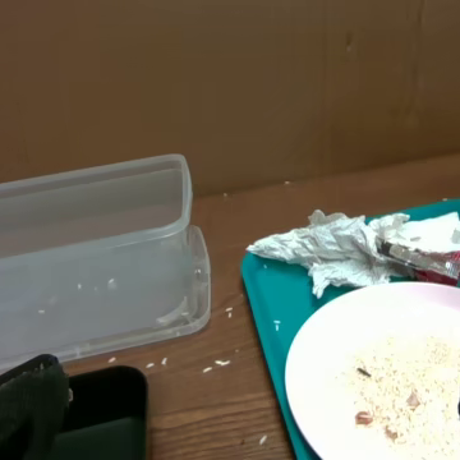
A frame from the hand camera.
[request] With a left-right mirroring error, which side of the gripper would the red wrapper near (435, 267) show up on in the camera image, right or left?
Options: left | right
[reply] left
[request] Would the white plate near (400, 308) sit on the right once the photo is rotated through 180 degrees?
Options: yes | no
[reply] no
[request] If the two vertical halves of the frame changed places, would the red wrapper near (435, 267) be found to the left of the centre line?
Options: no | yes
[reply] yes
[request] To centre the white plate near (400, 308) in a zoomed-in view, which direction should the view window pan, left or right?
Options: left | right
[reply] right
